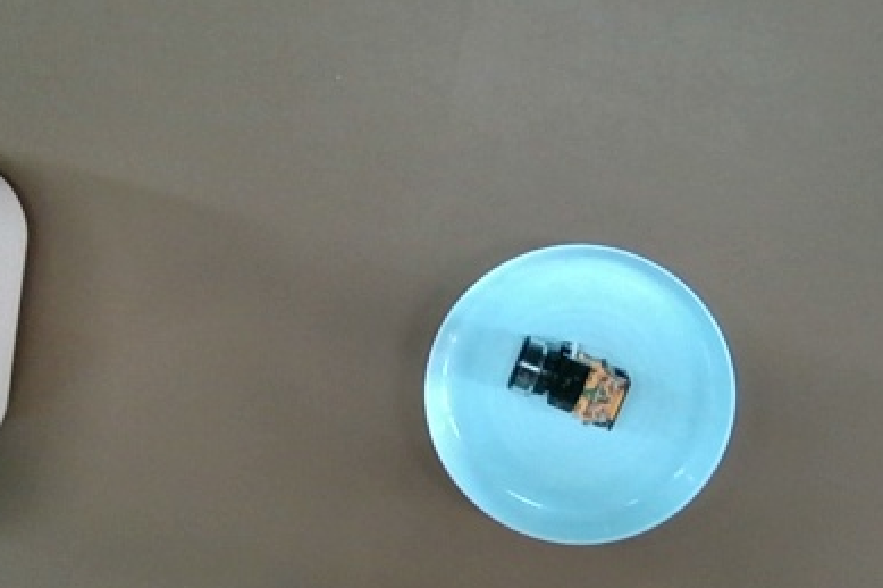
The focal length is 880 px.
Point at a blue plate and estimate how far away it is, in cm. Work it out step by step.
Pixel: (550, 475)
Edge pixels: (473, 501), (687, 287)
Apparent span = sqrt((687 - 473)^2 + (501 - 287)^2) = 303 px
Actual span: about 18.3 cm
Distance = focal length * actual span / apparent span = 880 * 18.3 / 303 = 53.1 cm
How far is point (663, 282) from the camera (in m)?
0.514
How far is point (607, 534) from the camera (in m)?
0.547
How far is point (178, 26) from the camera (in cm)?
52.2
